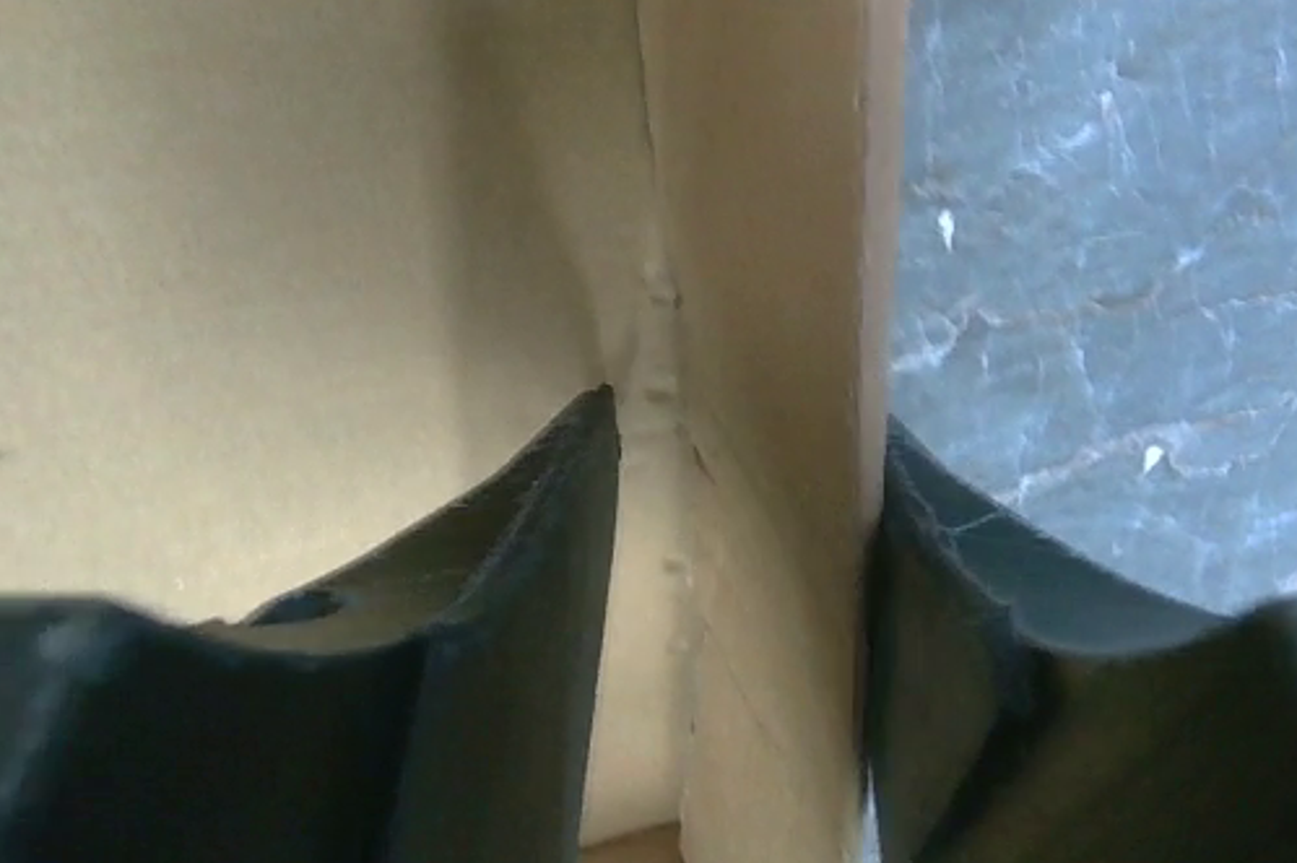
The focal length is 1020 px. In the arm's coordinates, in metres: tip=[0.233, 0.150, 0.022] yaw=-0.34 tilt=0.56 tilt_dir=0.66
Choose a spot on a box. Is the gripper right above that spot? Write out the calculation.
Box: pixel (406, 63)
Going straight down, the gripper lands at: (725, 416)
Error right in the image ~ -0.038 m
Error up in the image ~ 0.052 m
Image right, in the arm's axes = (cos(yaw), sin(yaw)) = (cos(-0.34), sin(-0.34)) = (0.943, -0.333)
Image up, in the arm's axes = (-sin(yaw), cos(yaw)) = (0.333, 0.943)
Move = error right * image right + error up * image up = -0.038 * (0.943, -0.333) + 0.052 * (0.333, 0.943) = (-0.019, 0.062) m
Goal = tip + move = (0.233, 0.150) + (-0.019, 0.062) = (0.214, 0.212) m
Length of the move = sqrt((-0.019)**2 + 0.062**2) = 0.065 m
Lined up (within 0.02 m)? 0.065 >= 0.02, so no
